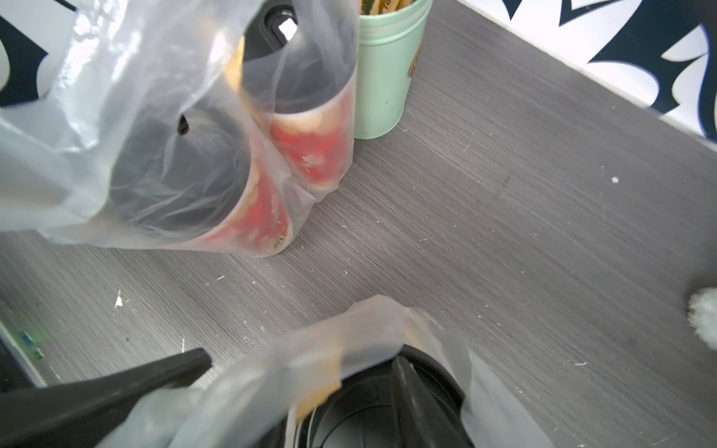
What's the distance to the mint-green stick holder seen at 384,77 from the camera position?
approx. 9.4 inches
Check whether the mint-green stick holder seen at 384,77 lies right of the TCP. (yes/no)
yes
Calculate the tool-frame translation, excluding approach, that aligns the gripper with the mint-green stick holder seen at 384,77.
1.4 inches right, 3.9 inches up
